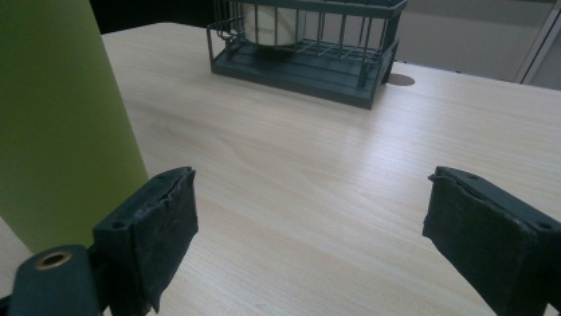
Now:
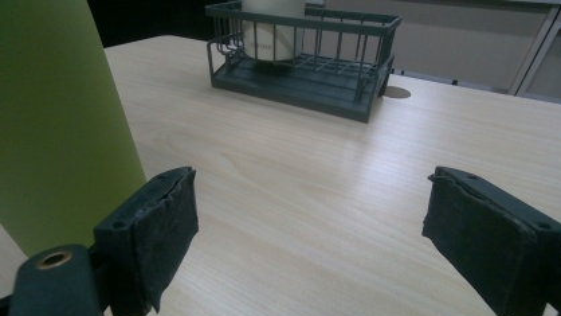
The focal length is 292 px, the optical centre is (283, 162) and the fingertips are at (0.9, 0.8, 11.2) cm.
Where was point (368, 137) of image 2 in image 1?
[371, 124]
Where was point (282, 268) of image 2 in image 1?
[283, 253]
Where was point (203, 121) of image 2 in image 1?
[203, 107]
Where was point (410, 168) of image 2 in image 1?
[413, 155]
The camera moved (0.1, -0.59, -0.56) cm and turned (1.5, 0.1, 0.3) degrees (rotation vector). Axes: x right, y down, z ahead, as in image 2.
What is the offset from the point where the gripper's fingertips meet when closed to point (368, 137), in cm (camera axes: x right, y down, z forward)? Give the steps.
Match in image 1: (371, 124)
Lens distortion: small
Without the rotation = (371, 124) rotated by (-1.5, -0.1, -0.3) degrees = (370, 131)
Shift in y = 131 - 137 = -6 px, too small to triangulate
Depth ≈ 31.2 cm
Right of the camera = (x - centre x) · depth / focal length = (368 - 283) · 31.2 / 292 = 9.1 cm
Down from the camera = (y - centre y) · depth / focal length = (137 - 162) · 31.2 / 292 = -2.7 cm
From the fingertips = (right, down, depth) - fingertips = (9.1, -2.7, 31.2) - (0.9, 0.8, 11.2) = (8.2, -3.5, 20.0) cm
Is that point where the fingertips would close? no
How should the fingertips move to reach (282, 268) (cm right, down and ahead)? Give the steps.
Match in image 1: (283, 253)
Lens distortion: small
Without the rotation = (283, 253) rotated by (-1.5, -0.1, -0.3) degrees = (283, 261)
Shift in y = 261 - 268 = -7 px, too small to triangulate
Depth ≈ 18.0 cm
Right of the camera = (x - centre x) · depth / focal length = (282 - 283) · 18.0 / 292 = -0.1 cm
Down from the camera = (y - centre y) · depth / focal length = (268 - 162) · 18.0 / 292 = 6.5 cm
From the fingertips = (right, down, depth) - fingertips = (-0.1, 6.5, 18.0) - (0.9, 0.8, 11.2) = (-1.0, 5.7, 6.8) cm
Is that point where the fingertips would close? no
